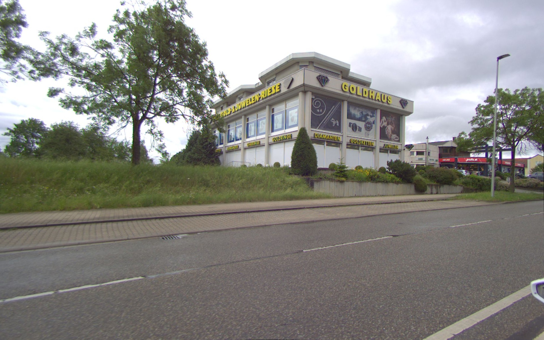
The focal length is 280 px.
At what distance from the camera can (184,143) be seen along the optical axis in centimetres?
4518

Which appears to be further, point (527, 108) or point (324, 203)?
point (527, 108)

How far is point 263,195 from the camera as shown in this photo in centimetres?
1555

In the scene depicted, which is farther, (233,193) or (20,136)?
(20,136)

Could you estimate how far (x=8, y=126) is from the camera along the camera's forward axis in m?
65.6

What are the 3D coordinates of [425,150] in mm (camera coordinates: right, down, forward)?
(33052, -4547, 60889)

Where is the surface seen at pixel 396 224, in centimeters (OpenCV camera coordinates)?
(388, 161, 885)

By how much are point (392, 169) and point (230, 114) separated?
899 inches

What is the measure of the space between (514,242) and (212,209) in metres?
9.35

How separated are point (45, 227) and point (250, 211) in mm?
6538

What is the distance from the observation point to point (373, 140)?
1252 inches

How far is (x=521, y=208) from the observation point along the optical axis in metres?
14.1

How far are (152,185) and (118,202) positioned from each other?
3.17m

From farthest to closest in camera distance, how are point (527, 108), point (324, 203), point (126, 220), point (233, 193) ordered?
point (527, 108)
point (233, 193)
point (324, 203)
point (126, 220)

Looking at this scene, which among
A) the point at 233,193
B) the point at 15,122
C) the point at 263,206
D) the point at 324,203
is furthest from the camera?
the point at 15,122

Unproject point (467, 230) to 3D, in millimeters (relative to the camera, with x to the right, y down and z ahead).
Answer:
(5507, 1597, 7922)

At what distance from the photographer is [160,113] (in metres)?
17.5

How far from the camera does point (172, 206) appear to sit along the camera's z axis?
11.7 m

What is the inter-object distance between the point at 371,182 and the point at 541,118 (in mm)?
12689

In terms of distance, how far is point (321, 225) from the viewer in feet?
28.8

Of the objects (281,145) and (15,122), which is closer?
(281,145)

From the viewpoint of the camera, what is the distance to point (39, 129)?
67.1m

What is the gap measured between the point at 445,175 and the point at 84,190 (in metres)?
31.0
